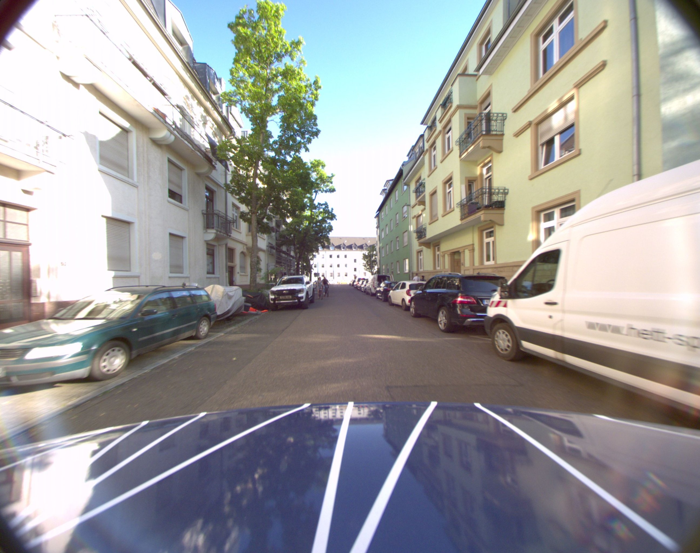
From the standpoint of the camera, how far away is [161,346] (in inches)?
205

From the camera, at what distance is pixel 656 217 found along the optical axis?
2.47 meters

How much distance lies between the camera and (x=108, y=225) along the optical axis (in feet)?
27.3

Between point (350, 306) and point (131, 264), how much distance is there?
10.1 meters

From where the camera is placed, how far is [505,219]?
10881 millimetres

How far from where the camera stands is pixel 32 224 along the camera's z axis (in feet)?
20.2

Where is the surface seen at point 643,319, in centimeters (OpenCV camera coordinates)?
(294, 41, 247)

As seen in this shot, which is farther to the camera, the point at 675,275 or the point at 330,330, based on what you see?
the point at 330,330

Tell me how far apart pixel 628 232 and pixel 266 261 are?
85.0 ft

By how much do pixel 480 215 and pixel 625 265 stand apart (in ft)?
30.6

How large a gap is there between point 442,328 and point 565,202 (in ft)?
19.5

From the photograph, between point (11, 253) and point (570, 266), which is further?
point (11, 253)

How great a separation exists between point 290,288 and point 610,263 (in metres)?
11.6

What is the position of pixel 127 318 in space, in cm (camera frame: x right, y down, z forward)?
(-427, 75, 470)

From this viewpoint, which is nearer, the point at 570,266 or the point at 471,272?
the point at 570,266

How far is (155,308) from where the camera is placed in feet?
18.0

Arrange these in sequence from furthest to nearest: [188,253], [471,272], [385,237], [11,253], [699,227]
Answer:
1. [385,237]
2. [471,272]
3. [188,253]
4. [11,253]
5. [699,227]

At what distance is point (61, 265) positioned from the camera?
21.8 feet

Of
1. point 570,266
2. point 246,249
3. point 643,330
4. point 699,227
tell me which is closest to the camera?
point 699,227

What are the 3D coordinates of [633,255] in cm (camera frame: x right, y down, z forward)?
(300, -26, 261)

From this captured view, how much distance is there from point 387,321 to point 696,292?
787 centimetres

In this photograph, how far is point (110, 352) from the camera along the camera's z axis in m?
4.07

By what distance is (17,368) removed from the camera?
326 centimetres
